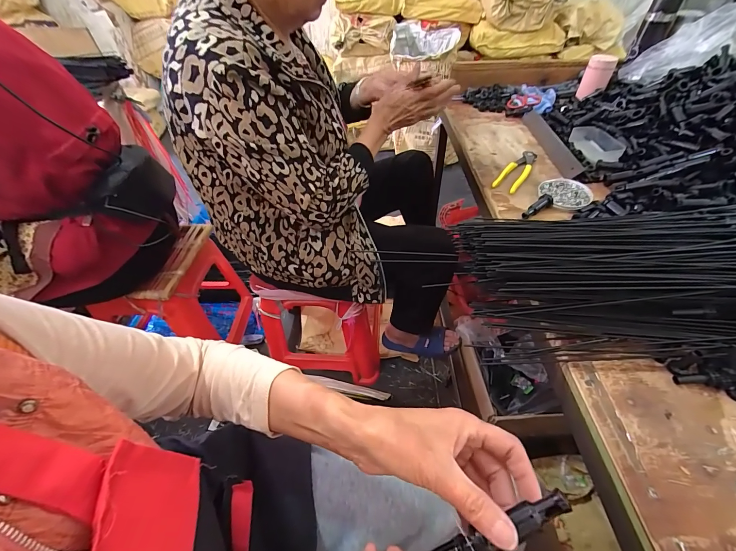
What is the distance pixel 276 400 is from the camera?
0.310 meters

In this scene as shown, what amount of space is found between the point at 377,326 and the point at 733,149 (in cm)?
100.9

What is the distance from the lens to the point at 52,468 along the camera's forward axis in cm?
16.5

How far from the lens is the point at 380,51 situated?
1.845m

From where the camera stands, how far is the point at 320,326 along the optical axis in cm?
128.9

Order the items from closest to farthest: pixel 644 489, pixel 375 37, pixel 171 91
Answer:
pixel 644 489, pixel 171 91, pixel 375 37

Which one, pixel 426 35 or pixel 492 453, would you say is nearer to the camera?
pixel 492 453

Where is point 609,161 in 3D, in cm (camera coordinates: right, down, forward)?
(48.5, -22.9, 64.8)

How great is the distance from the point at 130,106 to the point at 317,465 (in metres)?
1.548

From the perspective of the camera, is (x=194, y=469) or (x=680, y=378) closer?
(x=194, y=469)

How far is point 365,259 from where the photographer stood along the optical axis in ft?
2.336

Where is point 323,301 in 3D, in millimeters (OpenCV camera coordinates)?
(-126, 73, 906)

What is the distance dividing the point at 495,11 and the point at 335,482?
2079 millimetres

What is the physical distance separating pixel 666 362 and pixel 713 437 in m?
0.080

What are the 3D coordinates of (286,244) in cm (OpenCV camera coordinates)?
(-17.9, -6.9, 70.7)

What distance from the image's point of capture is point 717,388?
0.349 meters

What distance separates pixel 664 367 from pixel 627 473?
143 mm

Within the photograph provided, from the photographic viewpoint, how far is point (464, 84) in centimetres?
96.4

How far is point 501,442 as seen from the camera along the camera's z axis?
0.250 m

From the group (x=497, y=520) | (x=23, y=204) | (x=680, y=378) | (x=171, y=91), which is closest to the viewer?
(x=497, y=520)

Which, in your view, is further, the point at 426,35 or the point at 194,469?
the point at 426,35

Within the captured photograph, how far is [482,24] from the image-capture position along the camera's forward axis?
1.717 m

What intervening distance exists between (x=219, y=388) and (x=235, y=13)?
542mm
